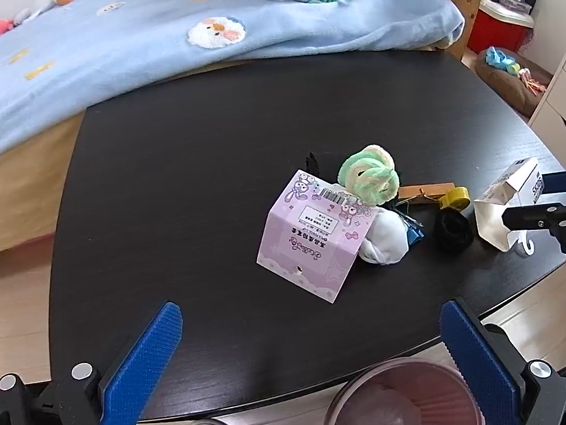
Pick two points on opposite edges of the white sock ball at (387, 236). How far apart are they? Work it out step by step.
True size: about 3.9 cm
Opposite edges: (378, 264), (396, 213)
Size in pixels = sqrt((396 - 378)^2 + (264 - 213)^2) = 54 px
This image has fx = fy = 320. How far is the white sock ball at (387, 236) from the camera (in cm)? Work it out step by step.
Depth = focal length * true size / size in pixels = 320 * 3.9 / 54 = 23.1 cm
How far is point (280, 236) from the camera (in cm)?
21.0
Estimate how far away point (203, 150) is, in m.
0.294
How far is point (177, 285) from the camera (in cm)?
21.5
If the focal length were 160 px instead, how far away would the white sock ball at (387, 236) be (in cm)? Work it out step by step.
Depth = focal length * true size / size in pixels = 160 * 3.9 / 54 = 11.6 cm
